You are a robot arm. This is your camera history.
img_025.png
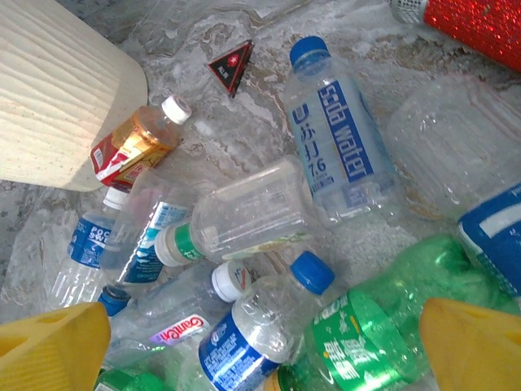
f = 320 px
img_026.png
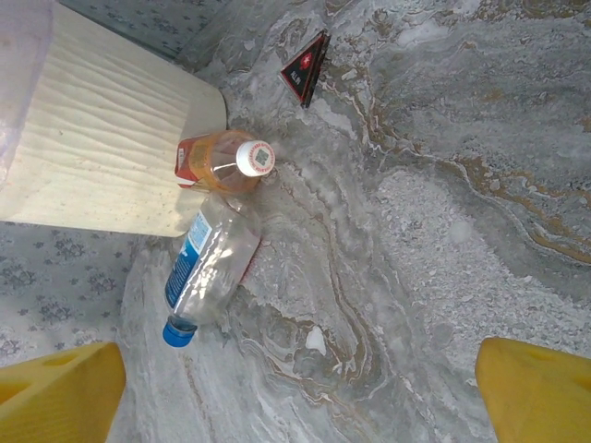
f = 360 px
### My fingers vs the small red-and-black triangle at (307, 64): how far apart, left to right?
1.0 centimeters right

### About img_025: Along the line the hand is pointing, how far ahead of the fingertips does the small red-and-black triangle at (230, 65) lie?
approx. 31.5 centimeters

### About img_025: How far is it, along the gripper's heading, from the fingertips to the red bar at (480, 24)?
approx. 15.6 centimeters

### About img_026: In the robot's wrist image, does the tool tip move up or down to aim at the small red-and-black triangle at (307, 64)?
up

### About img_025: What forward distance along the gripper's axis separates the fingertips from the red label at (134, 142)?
approx. 27.1 centimeters

